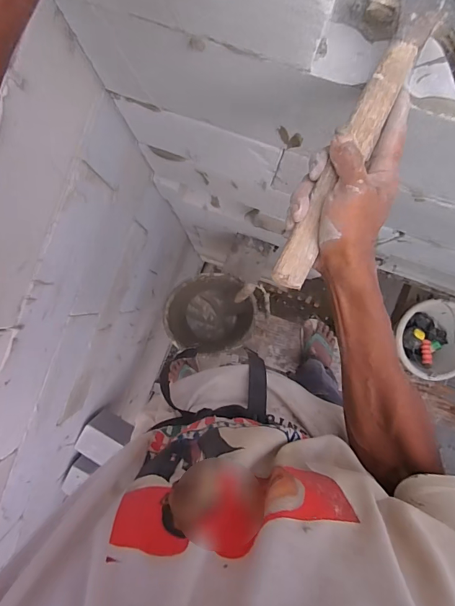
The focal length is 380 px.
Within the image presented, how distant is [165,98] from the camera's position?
1.842 ft

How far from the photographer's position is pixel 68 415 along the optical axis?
3.438 ft

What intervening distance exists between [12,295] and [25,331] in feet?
0.323

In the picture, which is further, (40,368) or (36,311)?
(40,368)

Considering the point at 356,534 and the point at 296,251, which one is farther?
the point at 296,251

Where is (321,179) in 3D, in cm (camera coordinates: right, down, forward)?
(9.0, -12.0, 37.8)

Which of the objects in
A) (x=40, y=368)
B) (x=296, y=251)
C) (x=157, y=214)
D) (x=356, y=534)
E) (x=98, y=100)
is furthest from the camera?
(x=157, y=214)

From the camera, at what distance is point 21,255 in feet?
1.752

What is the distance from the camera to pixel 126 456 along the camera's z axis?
1.111 feet

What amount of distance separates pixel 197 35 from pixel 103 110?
10.57 inches

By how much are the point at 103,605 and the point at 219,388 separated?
334mm

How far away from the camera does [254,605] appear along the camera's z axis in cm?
18.5

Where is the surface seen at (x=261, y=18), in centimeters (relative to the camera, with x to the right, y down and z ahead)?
(3.0, -26.0, 35.6)

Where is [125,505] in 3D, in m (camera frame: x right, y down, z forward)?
(-0.071, 0.140, 0.252)

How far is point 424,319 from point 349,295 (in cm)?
107.0

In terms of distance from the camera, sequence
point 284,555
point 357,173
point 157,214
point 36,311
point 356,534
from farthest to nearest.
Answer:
point 157,214
point 36,311
point 357,173
point 356,534
point 284,555

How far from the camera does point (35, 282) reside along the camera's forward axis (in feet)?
1.975

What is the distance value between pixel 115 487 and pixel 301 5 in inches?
16.61

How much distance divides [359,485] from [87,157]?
0.597 metres

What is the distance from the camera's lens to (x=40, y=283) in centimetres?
61.9

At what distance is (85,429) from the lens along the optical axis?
1.220 meters

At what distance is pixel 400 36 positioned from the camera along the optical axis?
0.365m

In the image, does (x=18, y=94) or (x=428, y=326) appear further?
(x=428, y=326)
